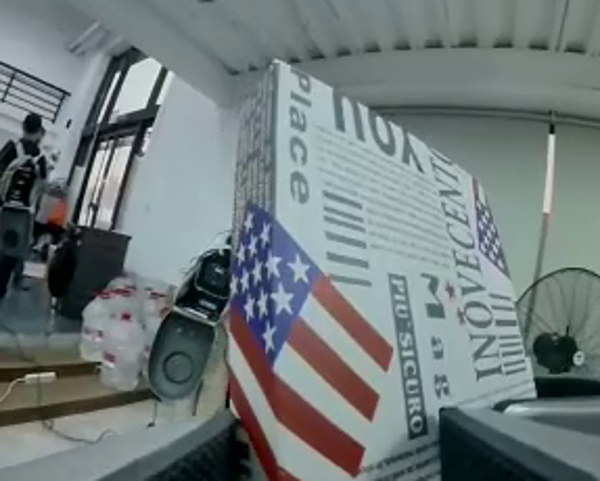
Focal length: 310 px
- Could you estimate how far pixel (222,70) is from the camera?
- I'd estimate 276 cm.
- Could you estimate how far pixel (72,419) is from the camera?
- I'd estimate 149 cm.
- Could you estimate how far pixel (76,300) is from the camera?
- I'd estimate 242 cm.
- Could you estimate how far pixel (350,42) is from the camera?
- I'd estimate 210 cm.
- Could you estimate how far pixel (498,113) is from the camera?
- I'd estimate 185 cm.
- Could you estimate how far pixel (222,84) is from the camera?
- I'd estimate 284 cm.
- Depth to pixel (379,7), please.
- Its depth is about 169 cm.
